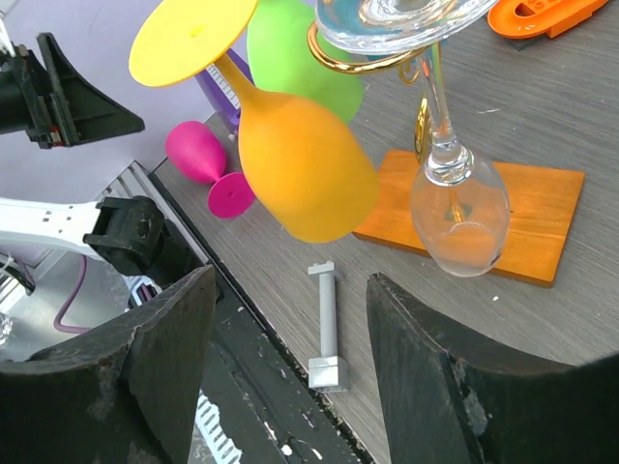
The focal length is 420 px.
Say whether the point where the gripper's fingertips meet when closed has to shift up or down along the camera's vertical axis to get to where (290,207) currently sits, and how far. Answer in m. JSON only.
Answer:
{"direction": "up", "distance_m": 0.034}

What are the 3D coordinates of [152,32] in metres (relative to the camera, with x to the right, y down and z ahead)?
(-0.079, -0.100, 0.206)

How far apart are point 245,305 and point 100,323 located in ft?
0.86

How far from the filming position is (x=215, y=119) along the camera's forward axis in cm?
75.9

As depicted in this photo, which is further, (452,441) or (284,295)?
(284,295)

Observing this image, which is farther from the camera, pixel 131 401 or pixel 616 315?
pixel 616 315

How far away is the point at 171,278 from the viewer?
0.57m

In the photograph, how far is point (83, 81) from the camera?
15.22 inches

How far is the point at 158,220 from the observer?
523 mm

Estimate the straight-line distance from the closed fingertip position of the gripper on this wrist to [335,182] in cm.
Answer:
13.6

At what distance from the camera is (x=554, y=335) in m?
0.38

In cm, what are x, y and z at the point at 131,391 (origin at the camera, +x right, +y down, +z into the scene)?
(-3.3, 2.9, 7.5)

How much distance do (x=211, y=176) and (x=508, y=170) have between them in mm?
425

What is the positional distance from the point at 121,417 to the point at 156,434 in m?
0.02

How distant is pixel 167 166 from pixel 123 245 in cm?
31.1

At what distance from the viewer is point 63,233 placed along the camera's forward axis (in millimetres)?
487

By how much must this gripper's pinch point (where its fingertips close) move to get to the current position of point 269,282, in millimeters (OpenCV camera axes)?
(-44, 48, 387)

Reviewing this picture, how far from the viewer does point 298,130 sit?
25.7 centimetres

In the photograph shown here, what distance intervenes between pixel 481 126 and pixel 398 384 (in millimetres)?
479

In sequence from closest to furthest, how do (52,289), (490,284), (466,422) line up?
(466,422), (490,284), (52,289)

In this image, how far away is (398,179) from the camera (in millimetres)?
502

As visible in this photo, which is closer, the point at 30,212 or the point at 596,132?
the point at 596,132

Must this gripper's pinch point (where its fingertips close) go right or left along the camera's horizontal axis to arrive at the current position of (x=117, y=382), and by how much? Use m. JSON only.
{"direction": "left", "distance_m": 0.024}

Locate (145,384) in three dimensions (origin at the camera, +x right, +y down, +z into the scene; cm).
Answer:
(-3.3, 3.0, 8.2)

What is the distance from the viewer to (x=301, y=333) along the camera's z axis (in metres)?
0.48

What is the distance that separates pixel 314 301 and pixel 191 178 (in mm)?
305

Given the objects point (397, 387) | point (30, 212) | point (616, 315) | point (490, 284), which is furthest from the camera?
point (30, 212)
